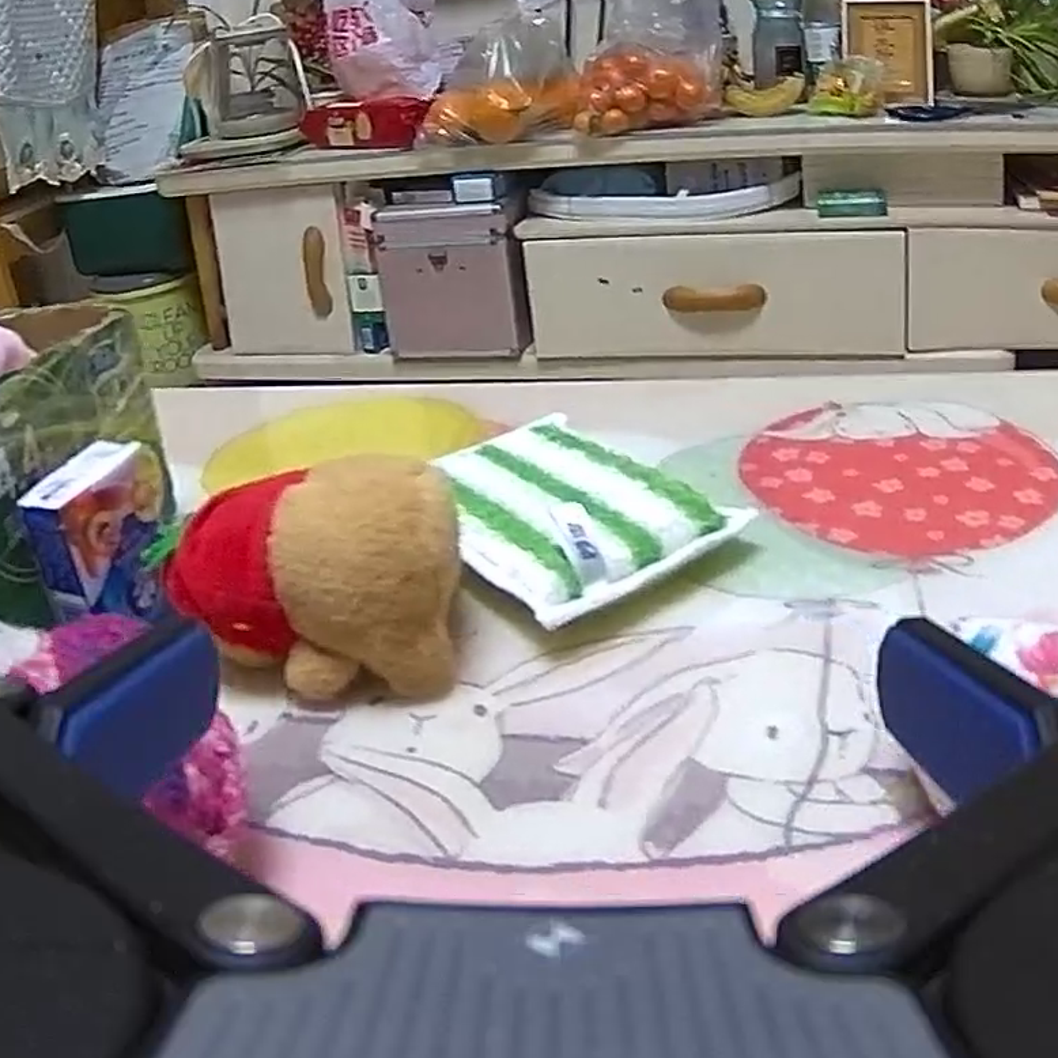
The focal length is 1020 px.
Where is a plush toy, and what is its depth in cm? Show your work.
Location: (321, 574)
Endpoints: (308, 468), (314, 700)
Size in the image = sqrt((314 - 308)^2 + (700 - 468)^2) = 232 px
True size: about 7.0 cm
Distance from the camera = focal length * true size / size in the image = 1020 * 7.0 / 232 = 30.8 cm
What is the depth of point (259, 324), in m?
1.533
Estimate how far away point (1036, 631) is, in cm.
22.2
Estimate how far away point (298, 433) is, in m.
0.493
